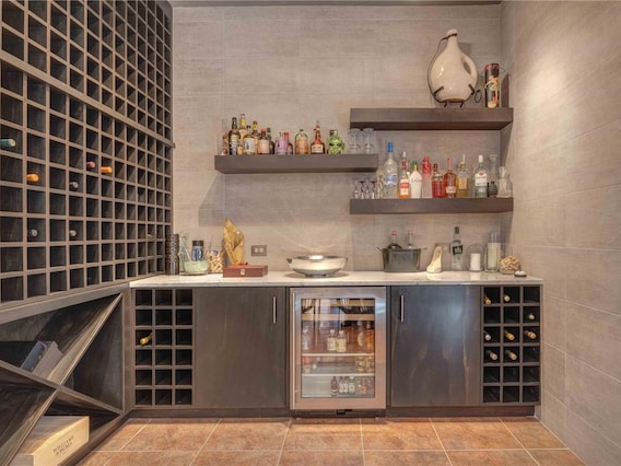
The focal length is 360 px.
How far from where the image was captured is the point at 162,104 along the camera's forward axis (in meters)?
2.64

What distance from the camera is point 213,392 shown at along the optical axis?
217cm

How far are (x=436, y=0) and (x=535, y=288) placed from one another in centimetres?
219

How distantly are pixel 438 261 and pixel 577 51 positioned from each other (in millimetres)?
1436

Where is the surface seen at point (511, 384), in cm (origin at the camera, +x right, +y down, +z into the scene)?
(121, 92, 215)

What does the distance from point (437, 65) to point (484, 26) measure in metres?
0.56

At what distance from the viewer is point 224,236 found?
2646mm

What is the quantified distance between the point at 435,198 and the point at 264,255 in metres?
1.34

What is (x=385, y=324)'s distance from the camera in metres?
2.16

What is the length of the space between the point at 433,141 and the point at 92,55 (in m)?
2.30

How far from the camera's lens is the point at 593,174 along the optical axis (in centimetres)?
171

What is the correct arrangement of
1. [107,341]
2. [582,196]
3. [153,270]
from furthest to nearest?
[153,270] → [107,341] → [582,196]

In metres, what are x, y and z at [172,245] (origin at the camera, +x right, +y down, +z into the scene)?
(-1.00, 0.09, 2.60)

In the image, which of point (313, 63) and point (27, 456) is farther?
point (313, 63)

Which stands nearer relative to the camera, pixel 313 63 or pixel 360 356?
pixel 360 356

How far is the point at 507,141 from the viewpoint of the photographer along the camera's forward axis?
261 cm

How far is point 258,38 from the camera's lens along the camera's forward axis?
9.08 ft

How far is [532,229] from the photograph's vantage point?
227 cm

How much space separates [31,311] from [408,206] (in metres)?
2.18

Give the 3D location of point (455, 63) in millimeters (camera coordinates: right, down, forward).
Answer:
(1040, -1213, 2563)

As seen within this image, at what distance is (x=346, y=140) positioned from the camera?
2778mm

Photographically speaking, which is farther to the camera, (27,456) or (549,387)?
(549,387)

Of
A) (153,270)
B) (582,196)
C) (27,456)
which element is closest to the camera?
(27,456)
